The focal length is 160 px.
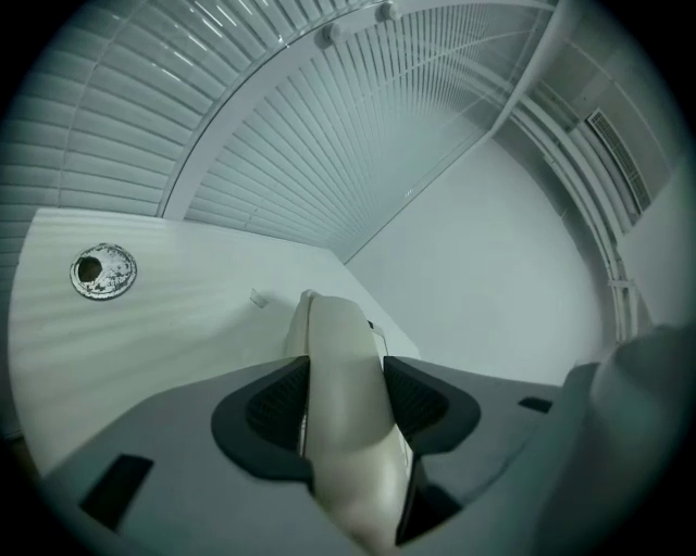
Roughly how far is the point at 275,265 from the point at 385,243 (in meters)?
0.991

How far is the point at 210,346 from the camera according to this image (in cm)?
12.1

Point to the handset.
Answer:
(336, 337)

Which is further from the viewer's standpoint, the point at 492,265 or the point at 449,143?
the point at 492,265

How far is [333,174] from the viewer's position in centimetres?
40.2

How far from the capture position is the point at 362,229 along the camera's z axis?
0.941 metres

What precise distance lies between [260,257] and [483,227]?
141.6 cm

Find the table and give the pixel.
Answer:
(163,325)

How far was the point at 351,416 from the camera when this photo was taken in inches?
2.68

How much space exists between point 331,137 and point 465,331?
144.0 cm

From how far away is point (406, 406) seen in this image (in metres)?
0.068

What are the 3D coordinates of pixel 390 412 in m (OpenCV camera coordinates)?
(0.024, 0.078, 0.077)

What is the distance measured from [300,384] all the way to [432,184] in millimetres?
1414

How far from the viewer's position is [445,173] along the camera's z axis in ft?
3.401

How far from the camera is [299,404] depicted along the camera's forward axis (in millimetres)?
77

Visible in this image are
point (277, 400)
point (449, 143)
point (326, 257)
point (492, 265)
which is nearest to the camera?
point (277, 400)

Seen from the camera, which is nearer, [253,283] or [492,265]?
[253,283]

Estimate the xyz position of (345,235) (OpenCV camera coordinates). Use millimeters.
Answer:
(-18, -213, 819)

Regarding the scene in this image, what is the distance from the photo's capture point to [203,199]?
20.9cm
